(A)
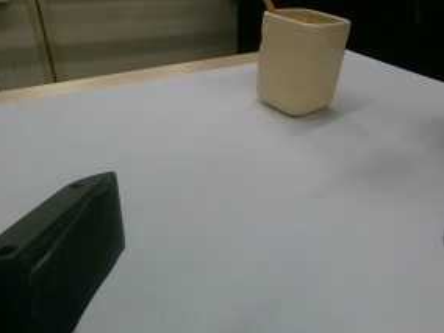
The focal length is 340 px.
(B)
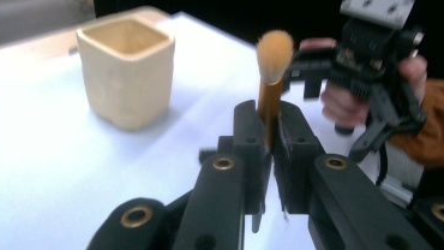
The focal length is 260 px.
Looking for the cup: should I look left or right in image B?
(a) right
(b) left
(b)
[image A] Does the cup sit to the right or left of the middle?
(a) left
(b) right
(b)
